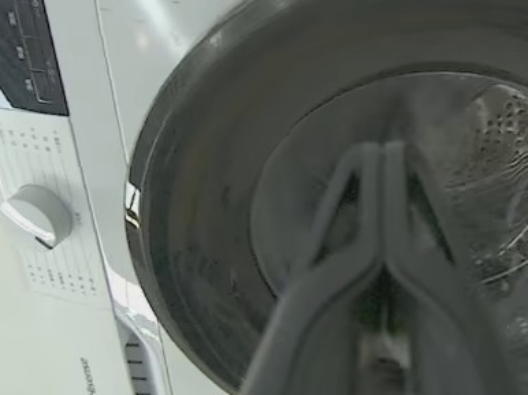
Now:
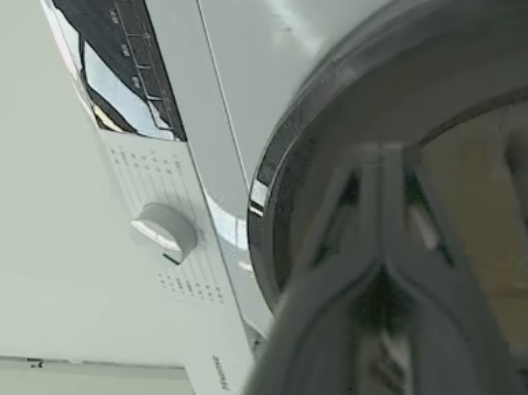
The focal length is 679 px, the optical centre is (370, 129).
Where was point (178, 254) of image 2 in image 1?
[51, 240]
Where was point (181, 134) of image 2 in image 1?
[63, 109]
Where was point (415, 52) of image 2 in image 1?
[295, 19]
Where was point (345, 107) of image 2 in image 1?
[228, 72]
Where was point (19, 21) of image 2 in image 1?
out of view
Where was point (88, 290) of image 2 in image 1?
out of view
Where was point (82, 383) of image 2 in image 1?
out of view
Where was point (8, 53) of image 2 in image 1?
out of view
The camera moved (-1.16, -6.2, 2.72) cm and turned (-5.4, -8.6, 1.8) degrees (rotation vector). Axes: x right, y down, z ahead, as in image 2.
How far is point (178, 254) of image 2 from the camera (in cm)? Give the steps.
Same point in image 1: (51, 240)
Lens distortion: small
Corrected for the turn = (51, 240) rotated by (5.4, 8.6, -1.8) degrees = (173, 178)
Disparity in y = 178 - 254 = -76 px
Pixels from centre = 178 - 129 = 49 px
Depth = (focal length * move down - pixels from centre * move ahead) / disparity = (679 * (-6.2) - 49 * 2.72) / (-76) = (-4209.8 - 133.28) / (-76) = -4343.08 / (-76) = 57.1 cm
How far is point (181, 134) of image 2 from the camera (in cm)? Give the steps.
Same point in image 1: (63, 109)
Lens distortion: small
Corrected for the turn = (63, 109) rotated by (5.4, 8.6, -1.8) degrees = (176, 55)
Disparity in y = 55 - 134 = -79 px
Pixels from centre = 55 - 129 = -74 px
Depth = (focal length * move down - pixels from centre * move ahead) / disparity = (679 * (-6.2) - (-74) * 2.72) / (-79) = (-4209.8 - (-201.28)) / (-79) = -4008.52 / (-79) = 50.7 cm
